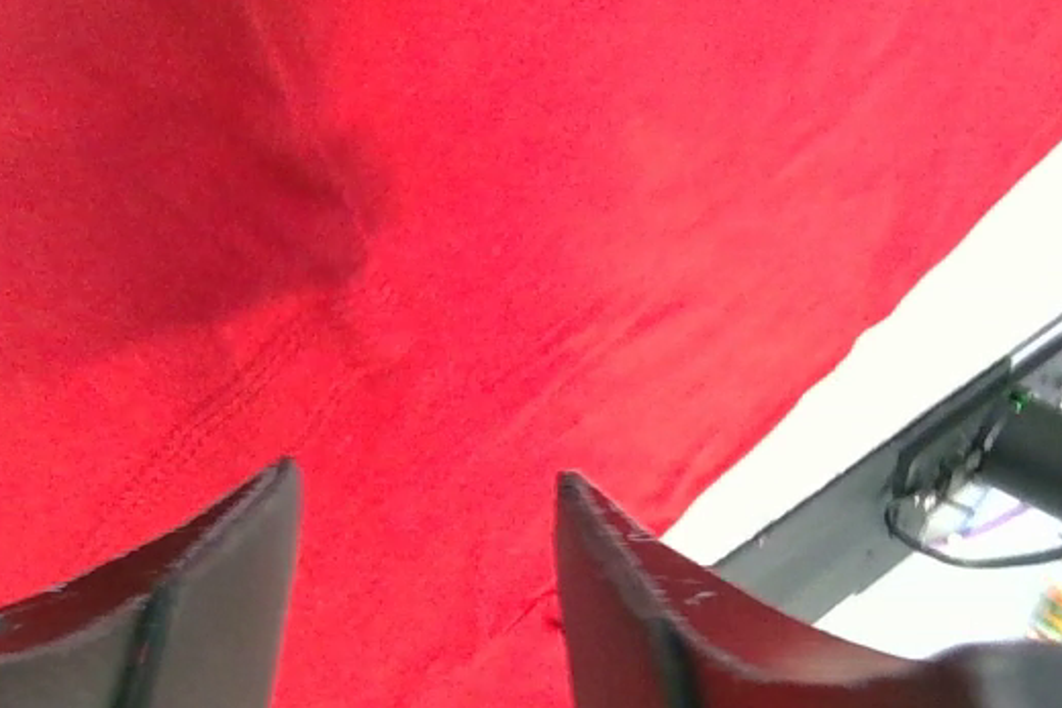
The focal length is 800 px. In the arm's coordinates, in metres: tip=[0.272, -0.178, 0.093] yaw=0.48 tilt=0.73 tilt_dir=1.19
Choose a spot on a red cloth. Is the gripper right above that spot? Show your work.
Red cloth: at (448, 200)
Going straight down, the gripper lands at: (269, 353)
Gap right in the picture ≈ 0.054 m
Gap up in the picture ≈ 0.034 m
Picture right, in the arm's axes = (cos(yaw), sin(yaw)) = (cos(0.48), sin(0.48)) = (0.887, 0.462)
Picture up, in the arm's axes = (-sin(yaw), cos(yaw)) = (-0.462, 0.887)
Move = gap right · picture right + gap up · picture up = 0.054 · (0.887, 0.462) + 0.034 · (-0.462, 0.887) = (0.032, 0.055) m
Target = tip + move = (0.272, -0.178) + (0.032, 0.055) = (0.304, -0.123) m
Distance to move = √(0.032² + 0.055²) = 0.064 m
Lined up (within 0.02 m)? 0.064 ≥ 0.02, so no
